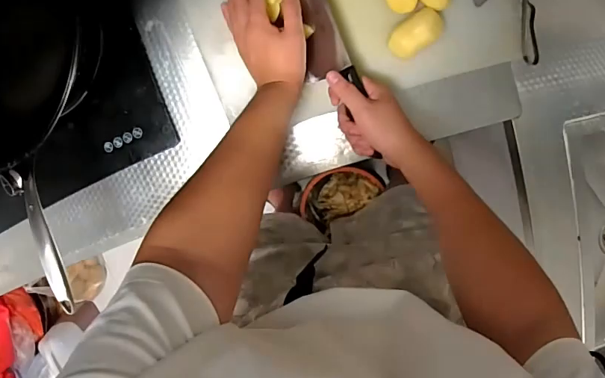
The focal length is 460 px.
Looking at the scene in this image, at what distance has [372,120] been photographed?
0.547 m

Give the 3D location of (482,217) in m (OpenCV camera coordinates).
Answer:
(0.184, 0.025, 0.447)

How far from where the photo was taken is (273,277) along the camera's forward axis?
632 mm

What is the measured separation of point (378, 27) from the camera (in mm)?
567

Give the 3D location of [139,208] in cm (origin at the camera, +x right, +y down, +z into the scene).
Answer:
(-24.7, 2.3, 67.0)

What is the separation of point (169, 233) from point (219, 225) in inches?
1.76

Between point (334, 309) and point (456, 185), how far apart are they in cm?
19.2

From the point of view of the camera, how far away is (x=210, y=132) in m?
0.642

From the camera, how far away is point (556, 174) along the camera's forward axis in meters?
0.622

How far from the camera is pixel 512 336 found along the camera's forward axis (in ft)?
1.186

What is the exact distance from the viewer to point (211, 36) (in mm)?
602

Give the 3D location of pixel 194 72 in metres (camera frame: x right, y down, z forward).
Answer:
(-0.149, -0.165, 0.617)

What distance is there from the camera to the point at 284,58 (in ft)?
1.749

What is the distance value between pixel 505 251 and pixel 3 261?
85.6 centimetres

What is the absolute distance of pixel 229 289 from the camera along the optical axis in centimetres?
38.6
